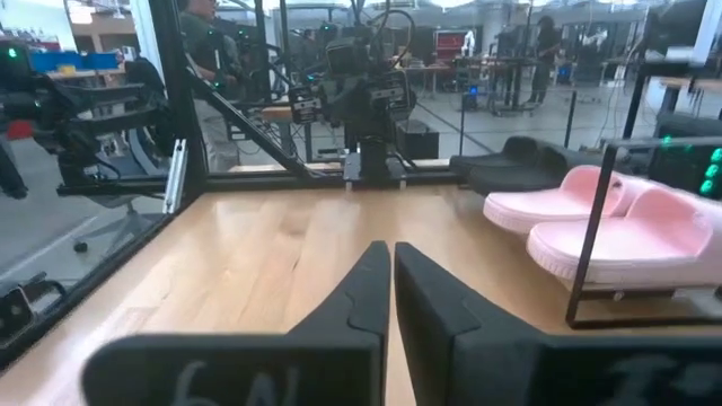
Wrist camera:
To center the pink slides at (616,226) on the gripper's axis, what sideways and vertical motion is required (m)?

Right by 0.256m / down by 0.108m.

